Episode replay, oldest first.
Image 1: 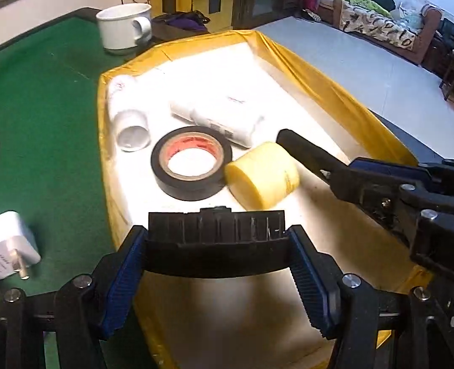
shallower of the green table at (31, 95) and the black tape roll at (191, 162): the black tape roll
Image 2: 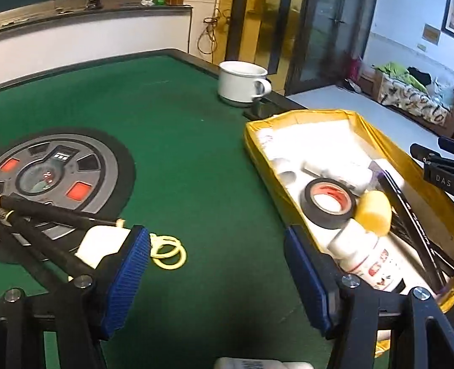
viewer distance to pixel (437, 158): 21.1 cm
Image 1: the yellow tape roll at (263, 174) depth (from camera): 15.5 cm
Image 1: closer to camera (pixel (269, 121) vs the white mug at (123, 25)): pixel (269, 121)
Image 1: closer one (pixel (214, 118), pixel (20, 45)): pixel (214, 118)
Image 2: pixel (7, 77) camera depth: 80.6 cm
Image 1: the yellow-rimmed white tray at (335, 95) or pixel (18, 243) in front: pixel (18, 243)
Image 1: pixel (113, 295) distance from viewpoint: 7.0 cm
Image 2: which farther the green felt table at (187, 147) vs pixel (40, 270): the green felt table at (187, 147)
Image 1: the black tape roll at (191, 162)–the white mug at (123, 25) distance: 25.3 cm
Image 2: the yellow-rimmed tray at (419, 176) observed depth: 26.1 cm
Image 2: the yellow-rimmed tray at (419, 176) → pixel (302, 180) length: 15.7 cm
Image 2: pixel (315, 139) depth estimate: 33.5 cm
